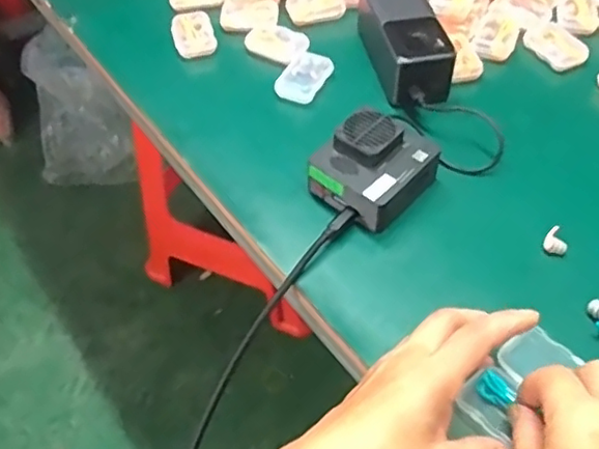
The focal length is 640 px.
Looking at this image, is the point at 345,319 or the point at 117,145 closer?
the point at 345,319

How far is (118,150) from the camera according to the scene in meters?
1.495

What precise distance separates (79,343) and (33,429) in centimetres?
18.0

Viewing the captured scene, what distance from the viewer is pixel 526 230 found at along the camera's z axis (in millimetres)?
474

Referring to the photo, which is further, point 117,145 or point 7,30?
point 7,30

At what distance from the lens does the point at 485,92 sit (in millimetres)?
579

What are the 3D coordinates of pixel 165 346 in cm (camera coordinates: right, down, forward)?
(-25.3, 23.1, 120.3)

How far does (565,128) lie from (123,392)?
35.64 inches

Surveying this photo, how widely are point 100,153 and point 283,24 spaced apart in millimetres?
994

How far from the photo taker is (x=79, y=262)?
1.363 m

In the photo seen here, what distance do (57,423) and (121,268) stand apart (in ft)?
1.108

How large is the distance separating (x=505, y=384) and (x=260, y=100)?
321 mm

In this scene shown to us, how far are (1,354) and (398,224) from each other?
41.79 inches

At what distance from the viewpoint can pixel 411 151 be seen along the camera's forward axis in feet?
1.567

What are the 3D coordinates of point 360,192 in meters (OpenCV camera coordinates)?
(0.043, -0.023, 0.452)

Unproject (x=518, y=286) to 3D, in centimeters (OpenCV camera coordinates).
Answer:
(15.3, 4.3, 44.4)

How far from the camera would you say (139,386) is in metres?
1.149

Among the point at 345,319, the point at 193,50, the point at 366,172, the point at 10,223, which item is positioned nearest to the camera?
the point at 345,319

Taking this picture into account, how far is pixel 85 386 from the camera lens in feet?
3.872

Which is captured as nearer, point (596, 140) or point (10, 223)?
point (596, 140)

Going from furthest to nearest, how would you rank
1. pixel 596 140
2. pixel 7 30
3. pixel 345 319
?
pixel 7 30, pixel 596 140, pixel 345 319

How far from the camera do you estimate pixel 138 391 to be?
114.2 centimetres

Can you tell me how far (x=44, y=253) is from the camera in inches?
54.98
